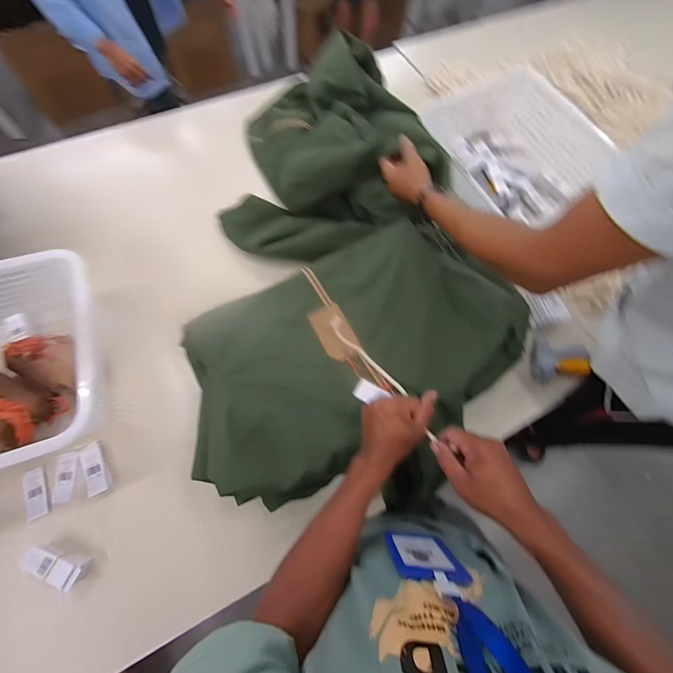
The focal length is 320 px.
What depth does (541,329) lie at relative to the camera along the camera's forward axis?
0.720 meters

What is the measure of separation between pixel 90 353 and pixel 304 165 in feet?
1.989

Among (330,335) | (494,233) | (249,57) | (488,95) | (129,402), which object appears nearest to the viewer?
(494,233)

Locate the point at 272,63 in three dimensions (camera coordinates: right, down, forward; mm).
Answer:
(-429, -1858, 2156)

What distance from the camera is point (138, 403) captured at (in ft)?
2.122

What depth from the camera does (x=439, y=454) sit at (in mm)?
405

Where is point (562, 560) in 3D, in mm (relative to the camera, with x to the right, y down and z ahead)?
(221, 218, 316)

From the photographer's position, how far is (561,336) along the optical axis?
2.341 ft

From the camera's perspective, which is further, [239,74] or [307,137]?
[239,74]

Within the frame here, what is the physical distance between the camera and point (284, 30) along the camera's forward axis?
200.8 centimetres

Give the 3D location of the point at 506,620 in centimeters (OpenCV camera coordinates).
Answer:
(13.1, 21.7, 24.9)

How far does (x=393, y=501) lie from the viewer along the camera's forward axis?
0.604 meters

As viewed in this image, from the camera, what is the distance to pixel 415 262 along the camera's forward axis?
1.909ft

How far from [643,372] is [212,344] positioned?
0.645 meters

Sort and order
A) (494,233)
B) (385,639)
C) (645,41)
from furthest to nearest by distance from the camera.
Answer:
(645,41) → (494,233) → (385,639)

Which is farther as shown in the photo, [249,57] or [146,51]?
[249,57]

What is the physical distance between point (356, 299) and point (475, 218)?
235 millimetres

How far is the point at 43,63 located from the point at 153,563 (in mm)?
2377

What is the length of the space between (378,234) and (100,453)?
25.95 inches

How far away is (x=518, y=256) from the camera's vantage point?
39.7 centimetres

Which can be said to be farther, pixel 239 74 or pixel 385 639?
pixel 239 74

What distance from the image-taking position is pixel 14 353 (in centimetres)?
58.3

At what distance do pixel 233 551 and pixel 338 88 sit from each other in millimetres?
1095
